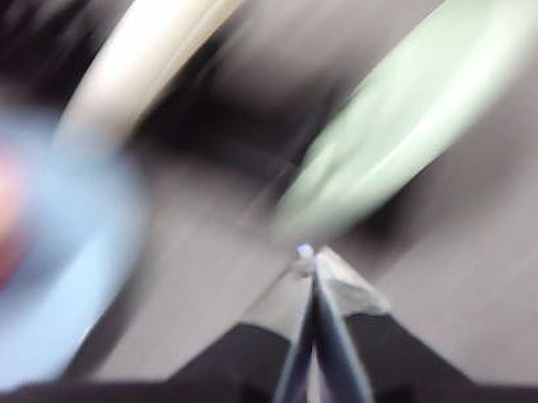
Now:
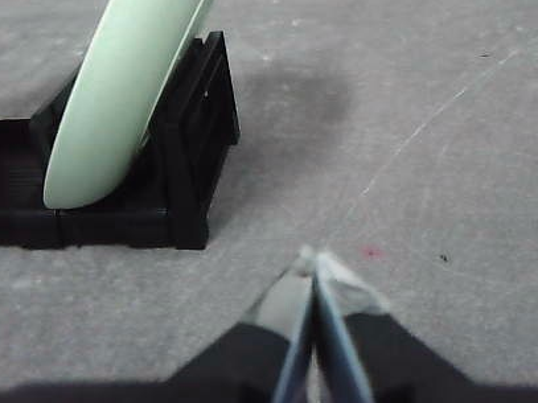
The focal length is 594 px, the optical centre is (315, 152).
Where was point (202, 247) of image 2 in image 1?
[390, 265]
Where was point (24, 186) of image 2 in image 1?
[255, 153]
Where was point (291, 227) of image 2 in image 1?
[461, 271]
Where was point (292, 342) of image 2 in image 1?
on the gripper
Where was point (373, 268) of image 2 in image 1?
[522, 337]
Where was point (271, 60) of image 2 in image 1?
hidden
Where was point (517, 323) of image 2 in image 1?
out of view
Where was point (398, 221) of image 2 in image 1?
out of view
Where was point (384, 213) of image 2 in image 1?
out of view
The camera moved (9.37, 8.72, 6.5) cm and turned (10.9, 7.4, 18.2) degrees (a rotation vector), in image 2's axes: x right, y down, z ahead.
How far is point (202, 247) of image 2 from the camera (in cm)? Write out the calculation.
In image 1: (390, 265)
Lens distortion: small
Without the rotation = (390, 265) rotated by (-10.9, -7.4, -18.2) degrees = (367, 365)
Disparity in x = 367 - 202 = 165 px
Pixels from centre = 367 - 315 = 52 px
Depth = (focal length · move right - pixels from centre · move ahead) / disparity = (594 · 9.37 - 52 · 6.5) / 165 = (5565.78 - 338) / 165 = 5227.78 / 165 = 31.7 cm
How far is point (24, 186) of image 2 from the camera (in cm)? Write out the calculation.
In image 1: (255, 153)
Lens distortion: small
Without the rotation = (255, 153) rotated by (-10.9, -7.4, -18.2) degrees = (197, 299)
Disparity in x = 197 - 24 = 173 px
Pixels from centre = 197 - 315 = -118 px
Depth = (focal length · move right - pixels from centre · move ahead) / disparity = (594 · 9.37 - (-118) · 6.5) / 173 = (5565.78 - (-767)) / 173 = 6332.78 / 173 = 36.6 cm
